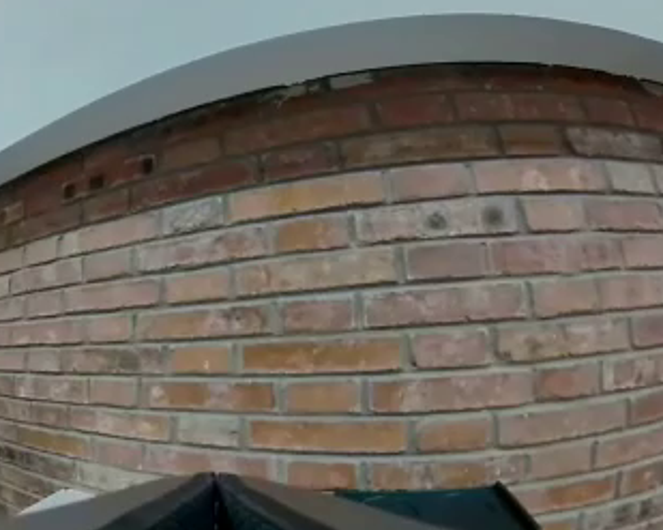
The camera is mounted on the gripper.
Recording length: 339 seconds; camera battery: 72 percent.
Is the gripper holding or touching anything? It isn't clear, as only dark shapes and a dark green surface show along the bottom edge.
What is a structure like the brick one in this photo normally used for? Enclosing or dividing a space
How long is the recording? The recording is 339 seconds long.
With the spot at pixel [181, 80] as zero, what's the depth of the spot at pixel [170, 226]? around 8.5 cm
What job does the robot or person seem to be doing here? The photo doesn't make any particular task clear.
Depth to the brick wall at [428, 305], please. around 46.9 cm
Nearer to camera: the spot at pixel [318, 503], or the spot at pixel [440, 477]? the spot at pixel [318, 503]
